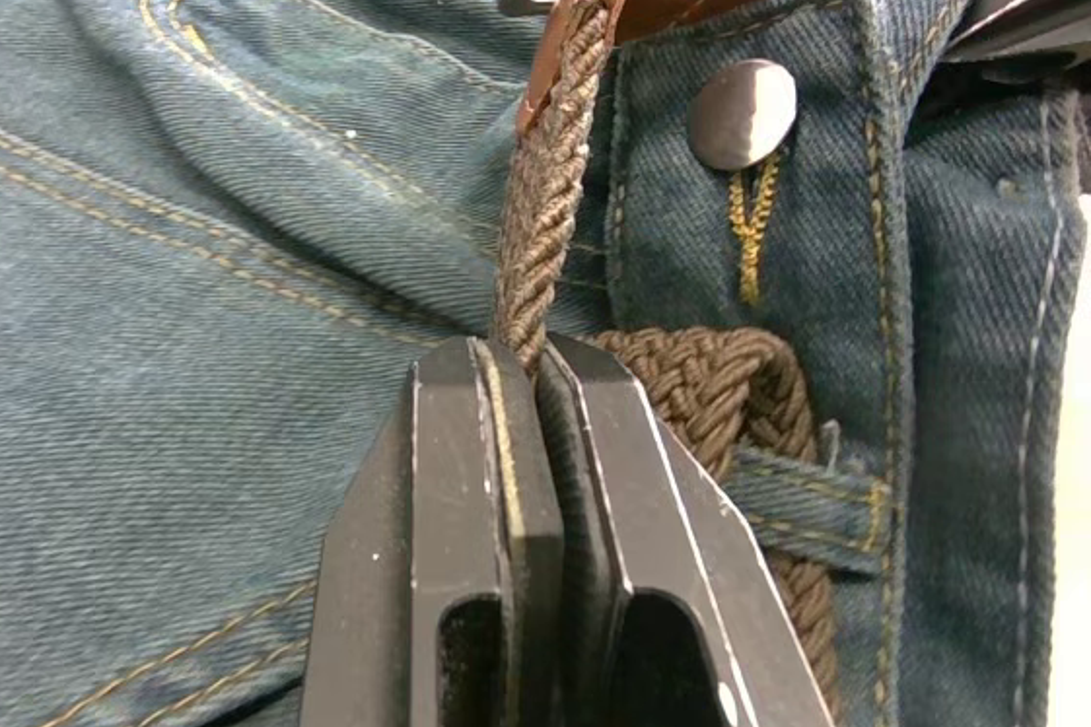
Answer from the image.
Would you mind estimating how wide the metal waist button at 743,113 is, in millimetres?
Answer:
approximately 16 millimetres
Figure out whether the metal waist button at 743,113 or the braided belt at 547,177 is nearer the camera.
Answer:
the braided belt
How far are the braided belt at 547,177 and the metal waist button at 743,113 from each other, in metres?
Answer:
approximately 0.042 metres
